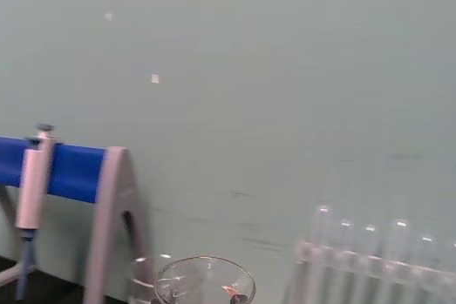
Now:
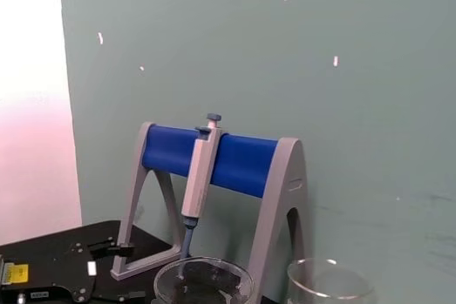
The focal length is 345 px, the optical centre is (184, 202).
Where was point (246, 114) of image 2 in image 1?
[82, 124]
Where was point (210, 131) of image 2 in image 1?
[42, 140]
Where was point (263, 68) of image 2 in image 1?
[94, 81]
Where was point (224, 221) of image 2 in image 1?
[70, 230]
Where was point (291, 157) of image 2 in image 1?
[120, 164]
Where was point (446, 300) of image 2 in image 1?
[251, 275]
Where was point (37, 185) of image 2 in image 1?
out of view
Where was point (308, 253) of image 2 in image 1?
[147, 251]
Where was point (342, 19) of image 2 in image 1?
[157, 44]
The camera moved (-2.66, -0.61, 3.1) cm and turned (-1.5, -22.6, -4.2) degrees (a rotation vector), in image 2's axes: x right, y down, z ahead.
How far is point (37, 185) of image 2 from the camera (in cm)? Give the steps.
In image 1: out of view, so can't triangulate
Depth: about 103.3 cm
